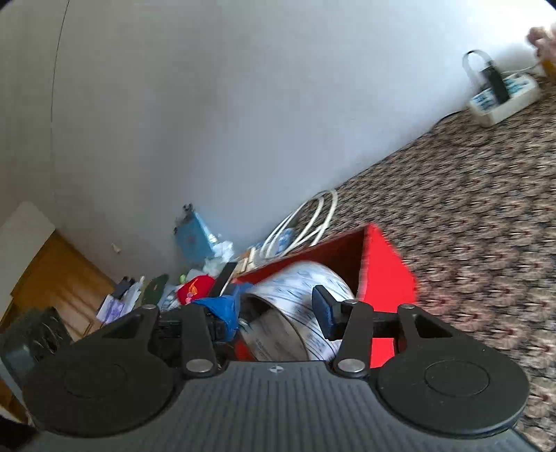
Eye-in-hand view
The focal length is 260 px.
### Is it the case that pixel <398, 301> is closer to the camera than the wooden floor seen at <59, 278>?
Yep.

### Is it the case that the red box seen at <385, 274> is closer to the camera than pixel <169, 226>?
Yep.

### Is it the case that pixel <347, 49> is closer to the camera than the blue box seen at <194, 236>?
Yep.

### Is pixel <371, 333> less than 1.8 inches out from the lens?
Nope.

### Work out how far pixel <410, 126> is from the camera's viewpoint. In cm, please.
About 53.4 centimetres.

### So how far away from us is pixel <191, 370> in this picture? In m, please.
About 0.053 metres.

